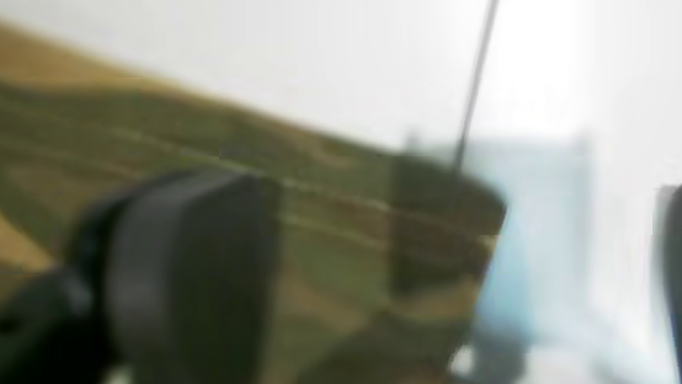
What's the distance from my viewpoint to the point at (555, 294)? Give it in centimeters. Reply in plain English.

It's 12.4 cm away.

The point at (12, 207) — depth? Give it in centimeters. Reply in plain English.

It's roughly 12.3 cm from the lens.

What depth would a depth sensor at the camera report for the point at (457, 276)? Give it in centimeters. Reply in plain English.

Depth: 12.8 cm.

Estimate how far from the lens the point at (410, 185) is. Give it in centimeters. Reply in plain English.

It's roughly 12.7 cm from the lens.

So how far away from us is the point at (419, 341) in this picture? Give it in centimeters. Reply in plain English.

It's about 13.3 cm away.

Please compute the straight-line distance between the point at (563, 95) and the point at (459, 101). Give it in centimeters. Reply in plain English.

Roughly 1.9 cm.

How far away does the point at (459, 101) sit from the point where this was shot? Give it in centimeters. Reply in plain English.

12.3 cm, roughly.

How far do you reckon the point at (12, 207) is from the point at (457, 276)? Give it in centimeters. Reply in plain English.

Close to 7.7 cm.

